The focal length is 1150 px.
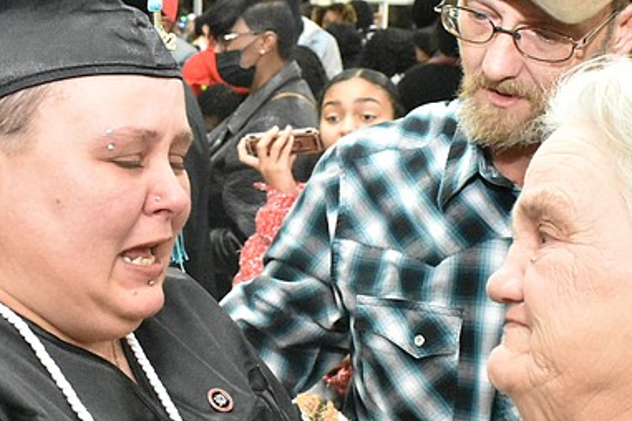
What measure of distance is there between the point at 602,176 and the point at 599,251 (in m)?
0.08

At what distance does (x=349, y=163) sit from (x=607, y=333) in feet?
2.47

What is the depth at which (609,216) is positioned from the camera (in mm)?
1146

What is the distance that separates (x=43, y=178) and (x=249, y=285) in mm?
689

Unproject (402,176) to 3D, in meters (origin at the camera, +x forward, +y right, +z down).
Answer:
(1.79, 0.13, -0.05)

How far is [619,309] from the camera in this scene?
113 cm

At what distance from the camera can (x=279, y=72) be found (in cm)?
408

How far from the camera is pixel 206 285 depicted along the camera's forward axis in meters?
3.21

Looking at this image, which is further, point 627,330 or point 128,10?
point 128,10

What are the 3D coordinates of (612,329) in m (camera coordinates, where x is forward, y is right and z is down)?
(1.13, 0.29, 0.12)

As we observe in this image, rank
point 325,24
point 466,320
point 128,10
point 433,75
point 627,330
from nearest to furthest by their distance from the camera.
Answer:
point 627,330, point 128,10, point 466,320, point 433,75, point 325,24

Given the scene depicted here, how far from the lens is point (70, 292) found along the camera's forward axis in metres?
1.26

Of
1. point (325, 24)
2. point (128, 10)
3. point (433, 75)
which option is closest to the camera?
point (128, 10)

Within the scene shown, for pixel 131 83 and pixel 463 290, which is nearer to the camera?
pixel 131 83

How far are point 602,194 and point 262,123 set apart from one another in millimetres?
2768

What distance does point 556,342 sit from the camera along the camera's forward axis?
1158 mm

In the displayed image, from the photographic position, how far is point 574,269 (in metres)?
1.15

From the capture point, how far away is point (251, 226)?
3561 mm

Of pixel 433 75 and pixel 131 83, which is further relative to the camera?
pixel 433 75

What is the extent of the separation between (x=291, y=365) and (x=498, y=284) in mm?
699

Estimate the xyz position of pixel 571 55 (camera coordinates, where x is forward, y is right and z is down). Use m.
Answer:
(1.68, 0.36, -0.22)

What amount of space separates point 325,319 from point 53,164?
2.32ft

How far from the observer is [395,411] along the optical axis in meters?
1.71
